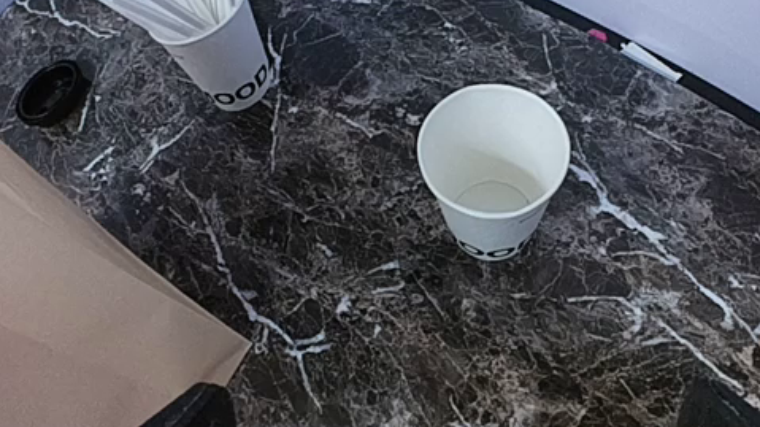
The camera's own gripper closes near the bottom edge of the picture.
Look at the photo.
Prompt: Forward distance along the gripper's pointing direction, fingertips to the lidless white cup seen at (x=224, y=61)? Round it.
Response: 33 centimeters

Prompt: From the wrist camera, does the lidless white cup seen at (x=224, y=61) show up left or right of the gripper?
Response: left

